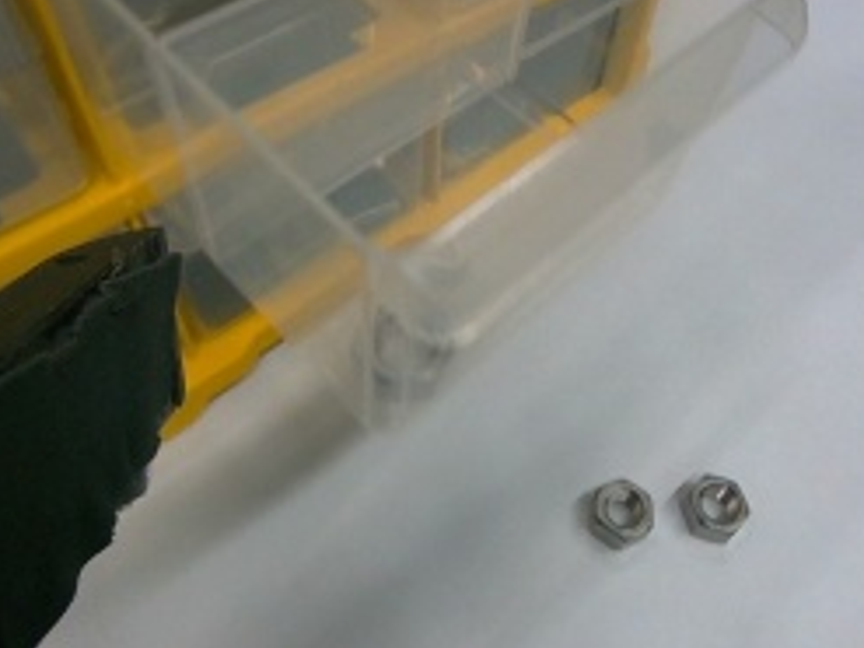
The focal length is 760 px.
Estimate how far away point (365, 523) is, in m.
0.270
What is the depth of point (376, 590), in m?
0.257
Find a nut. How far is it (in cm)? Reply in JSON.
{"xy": [620, 509], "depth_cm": 27.8}
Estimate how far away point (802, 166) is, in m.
0.401
